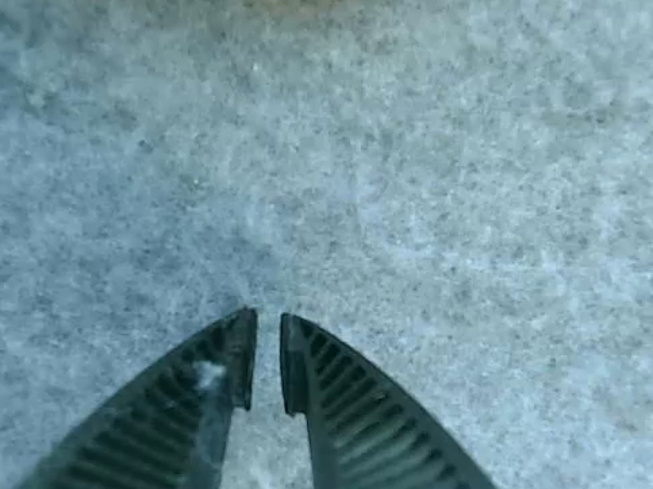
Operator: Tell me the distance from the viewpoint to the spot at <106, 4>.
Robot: About 13.2 centimeters from the camera.
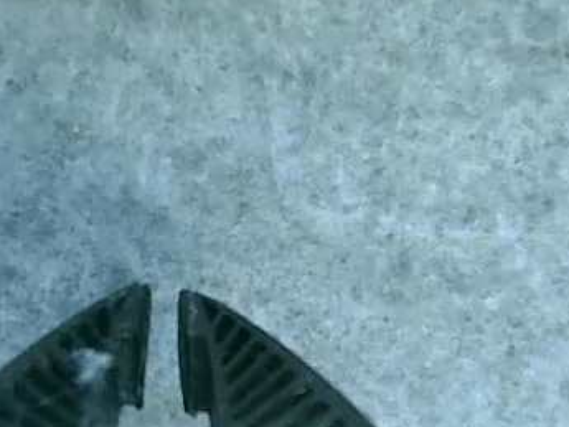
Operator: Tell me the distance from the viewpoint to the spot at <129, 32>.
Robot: About 13.3 centimeters from the camera.
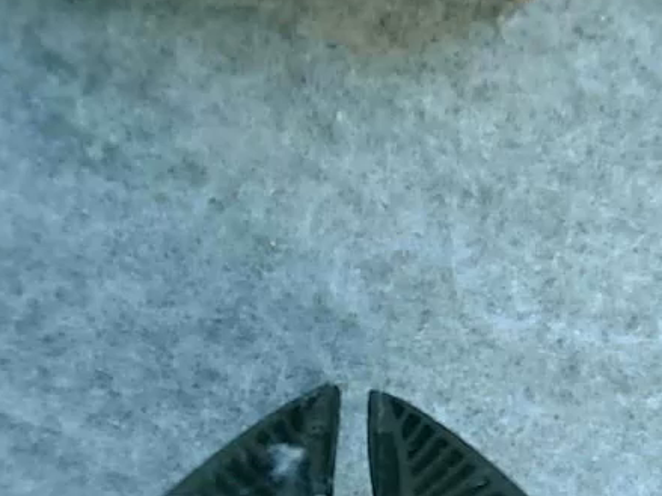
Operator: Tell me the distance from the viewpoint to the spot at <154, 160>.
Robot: About 13.8 centimeters from the camera.
